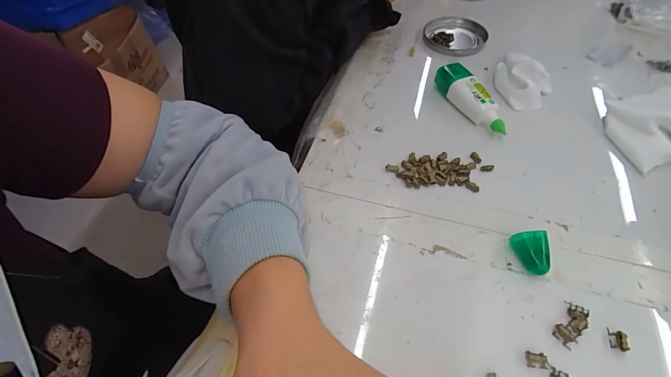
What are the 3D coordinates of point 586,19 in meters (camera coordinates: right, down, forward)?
(0.441, -0.298, 0.595)

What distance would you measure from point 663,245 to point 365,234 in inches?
9.03

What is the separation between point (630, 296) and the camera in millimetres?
238

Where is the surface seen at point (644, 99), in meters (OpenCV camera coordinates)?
(0.323, -0.093, 0.353)

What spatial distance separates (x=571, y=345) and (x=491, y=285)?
57 millimetres

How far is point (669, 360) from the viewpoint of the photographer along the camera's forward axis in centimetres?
21.3

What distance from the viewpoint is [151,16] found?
1.60 metres

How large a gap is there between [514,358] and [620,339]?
0.226ft

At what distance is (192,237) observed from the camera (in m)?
0.21

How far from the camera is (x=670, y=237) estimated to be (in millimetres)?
267

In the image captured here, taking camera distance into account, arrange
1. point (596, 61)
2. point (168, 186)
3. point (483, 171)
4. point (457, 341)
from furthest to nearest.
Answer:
point (596, 61), point (483, 171), point (168, 186), point (457, 341)

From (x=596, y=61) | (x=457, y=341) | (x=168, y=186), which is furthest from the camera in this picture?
(x=596, y=61)

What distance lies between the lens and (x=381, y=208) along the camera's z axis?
0.29 meters

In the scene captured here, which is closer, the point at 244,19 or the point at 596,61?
the point at 244,19

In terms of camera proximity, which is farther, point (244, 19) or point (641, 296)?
point (244, 19)

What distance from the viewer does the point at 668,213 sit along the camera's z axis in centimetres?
27.9

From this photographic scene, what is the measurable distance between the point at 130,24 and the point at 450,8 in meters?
1.47

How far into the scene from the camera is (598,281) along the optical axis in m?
0.24

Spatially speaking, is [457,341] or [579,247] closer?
[457,341]

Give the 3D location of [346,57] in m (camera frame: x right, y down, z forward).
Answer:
(0.014, -0.164, 0.424)

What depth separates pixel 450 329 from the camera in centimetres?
22.9

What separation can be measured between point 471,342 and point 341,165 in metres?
0.18

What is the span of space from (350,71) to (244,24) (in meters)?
0.13
